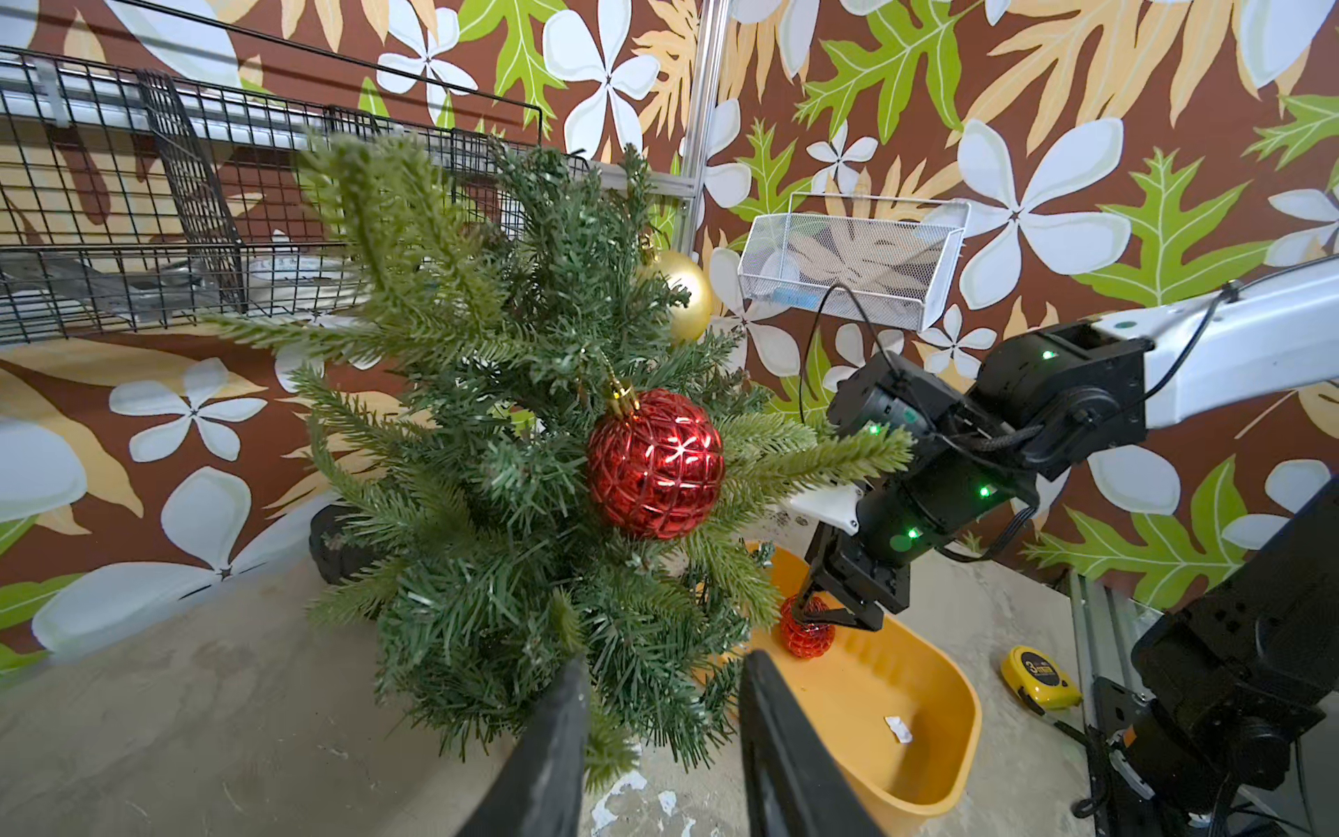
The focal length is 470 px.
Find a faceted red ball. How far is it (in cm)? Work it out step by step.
Pixel: (657, 465)
Endpoints: (632, 536), (677, 393)
Apparent size = √((677 − 632)² + (536 − 393)²) = 150 px
Real size ≈ 5.2 cm
Distance = focal length × real size ÷ apparent size = 470 × 5.2 ÷ 150 = 16.3 cm
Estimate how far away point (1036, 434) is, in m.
0.28
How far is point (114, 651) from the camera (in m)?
0.38
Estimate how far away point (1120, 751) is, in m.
0.42
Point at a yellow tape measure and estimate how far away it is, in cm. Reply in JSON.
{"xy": [1040, 678], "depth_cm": 46.9}
